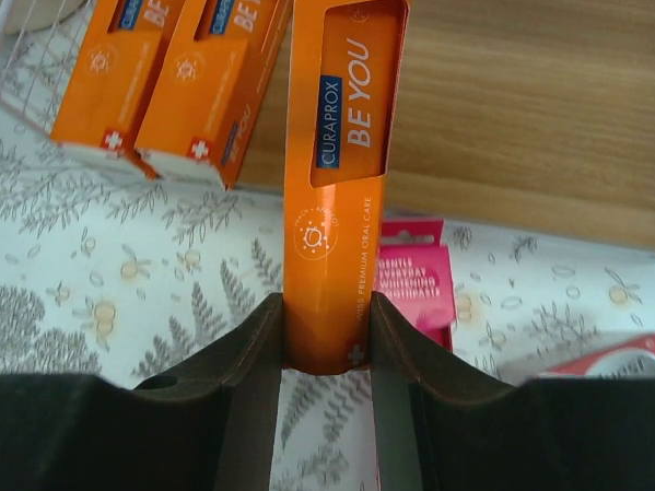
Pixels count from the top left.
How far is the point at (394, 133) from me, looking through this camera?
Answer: ~8.7 inches.
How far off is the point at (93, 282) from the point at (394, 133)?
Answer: ~6.8 inches.
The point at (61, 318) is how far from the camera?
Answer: ~8.6 inches.
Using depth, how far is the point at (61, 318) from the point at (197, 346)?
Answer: ~2.9 inches.
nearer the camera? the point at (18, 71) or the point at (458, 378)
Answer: The point at (458, 378).
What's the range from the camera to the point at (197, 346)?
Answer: ~8.4 inches.
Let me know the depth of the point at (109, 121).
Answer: ~7.4 inches.
